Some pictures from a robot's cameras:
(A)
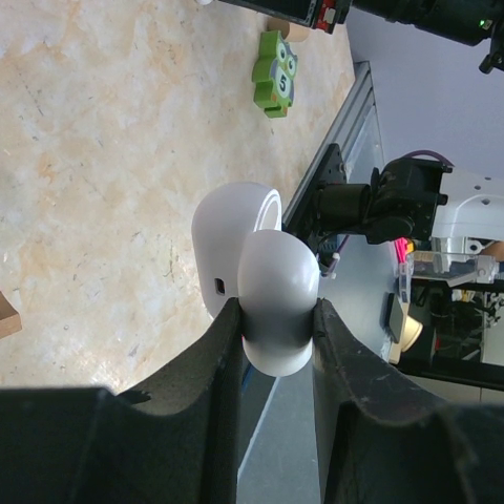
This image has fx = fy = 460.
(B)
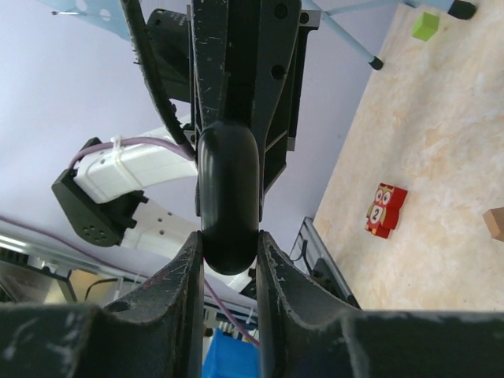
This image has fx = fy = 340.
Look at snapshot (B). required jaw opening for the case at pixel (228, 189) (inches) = 1.0
